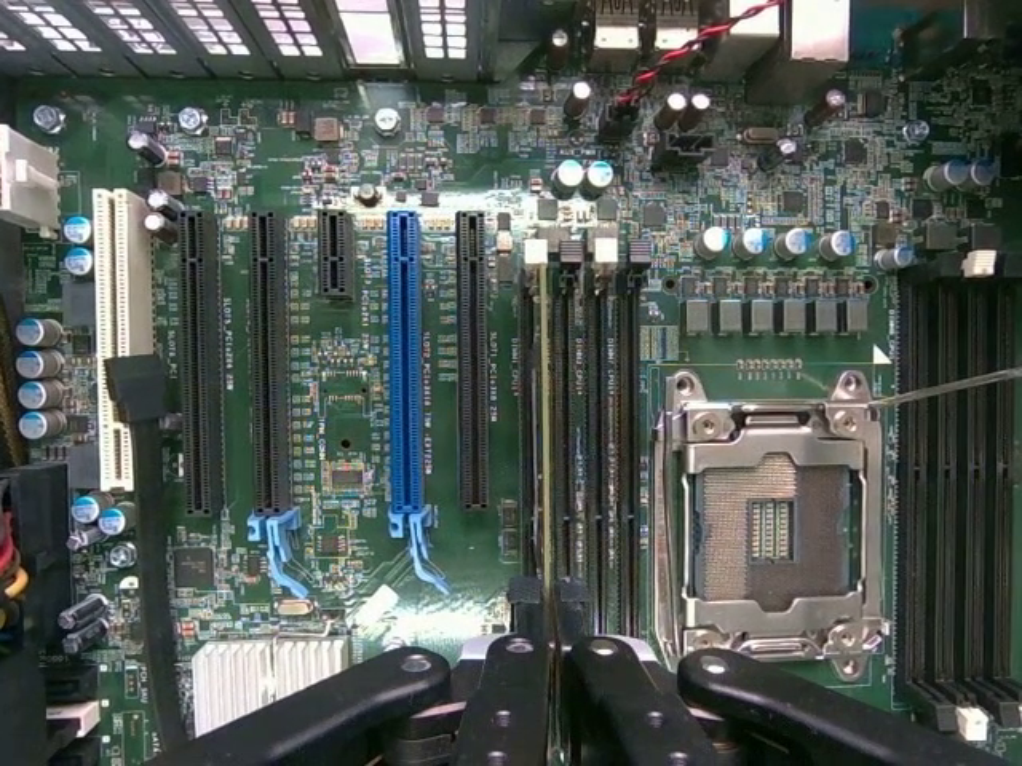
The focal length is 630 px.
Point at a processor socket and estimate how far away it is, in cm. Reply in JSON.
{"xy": [768, 495], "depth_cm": 20.1}
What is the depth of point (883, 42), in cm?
19.7
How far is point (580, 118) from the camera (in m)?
0.197
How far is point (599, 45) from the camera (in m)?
0.181
